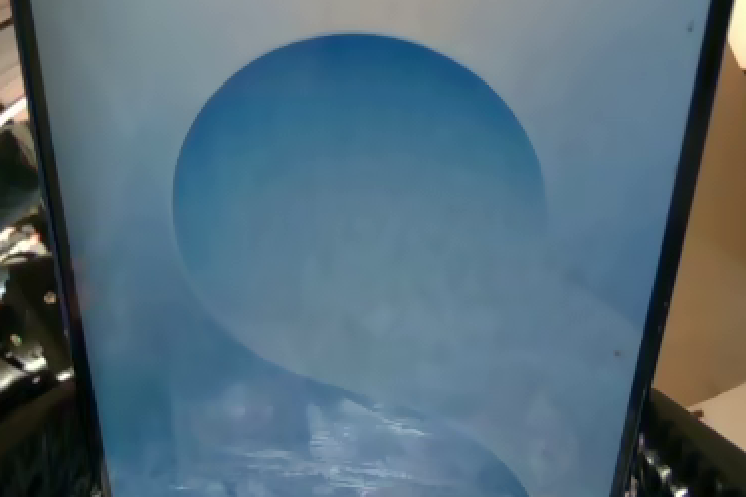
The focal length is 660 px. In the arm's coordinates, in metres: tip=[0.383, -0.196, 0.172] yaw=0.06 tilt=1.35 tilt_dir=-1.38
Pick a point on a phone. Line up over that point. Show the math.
Phone: at (370, 29)
Where the gripper would land: (358, 421)
Error right in the image ≈ 0.029 m
Error up in the image ≈ 0.015 m
Image right, in the arm's axes = (cos(yaw), sin(yaw)) = (cos(0.06), sin(0.06)) = (0.998, 0.060)
Image up, in the arm's axes = (-sin(yaw), cos(yaw)) = (-0.060, 0.998)
Move = error right · image right + error up · image up = 0.029 · (0.998, 0.060) + 0.015 · (-0.060, 0.998) = (0.028, 0.017) m
Target = tip + move = (0.383, -0.196) + (0.028, 0.017) = (0.411, -0.179) m
Length of the move = √(0.028² + 0.017²) = 0.033 m
Lined up already (within 0.02 m)? 0.033 ≥ 0.02, so no
